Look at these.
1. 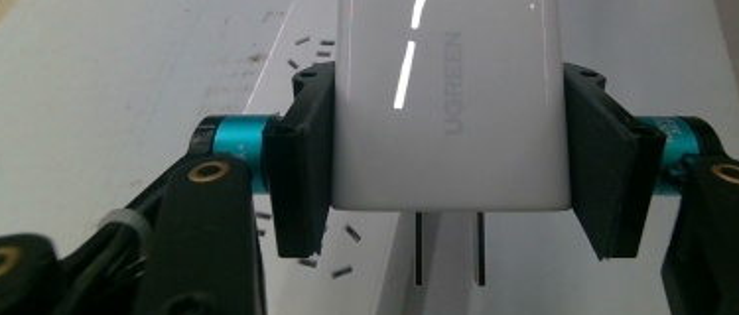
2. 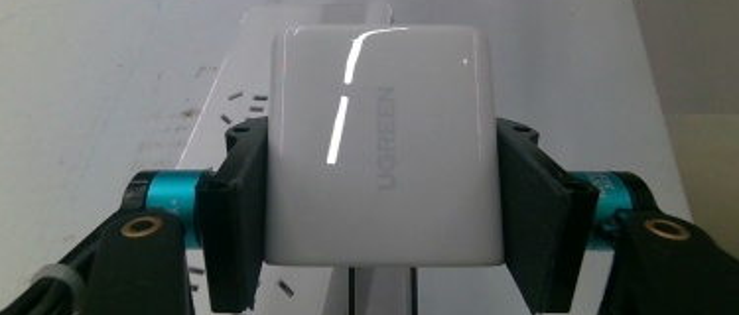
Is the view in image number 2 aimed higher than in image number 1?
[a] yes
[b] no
[a] yes
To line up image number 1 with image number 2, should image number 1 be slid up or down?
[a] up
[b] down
[b] down
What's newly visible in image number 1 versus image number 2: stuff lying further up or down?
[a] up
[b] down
[b] down
